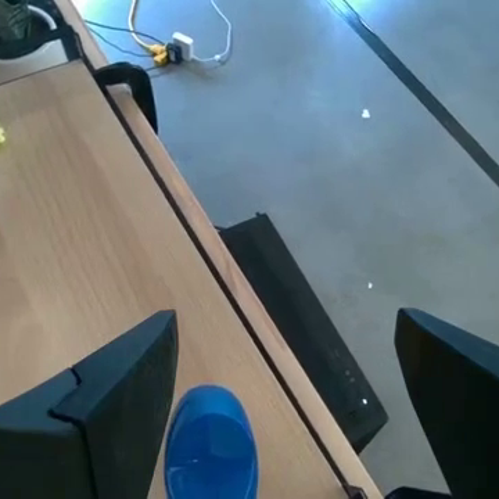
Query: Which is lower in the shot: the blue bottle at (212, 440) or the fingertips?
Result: the blue bottle at (212, 440)
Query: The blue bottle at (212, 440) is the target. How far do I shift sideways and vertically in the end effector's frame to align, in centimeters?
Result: left 2.7 centimeters, down 8.6 centimeters
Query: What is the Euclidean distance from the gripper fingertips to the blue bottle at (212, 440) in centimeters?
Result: 10.5 centimeters
